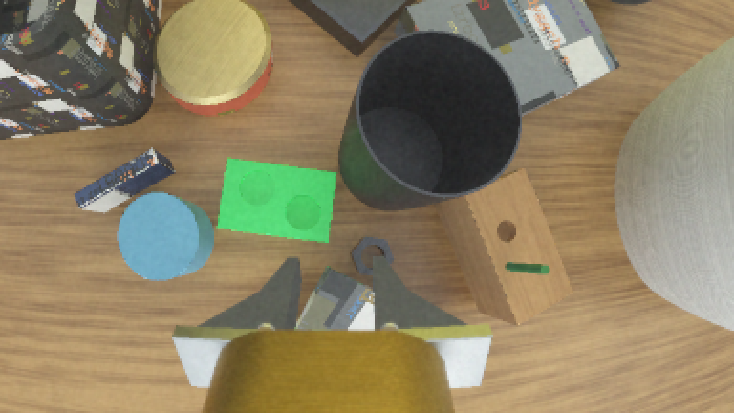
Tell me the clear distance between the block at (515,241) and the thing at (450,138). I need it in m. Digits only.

0.006

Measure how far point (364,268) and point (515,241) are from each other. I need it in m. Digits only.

0.102

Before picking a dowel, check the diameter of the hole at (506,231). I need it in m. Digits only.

0.013

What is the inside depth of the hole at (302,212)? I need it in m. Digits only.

0.007

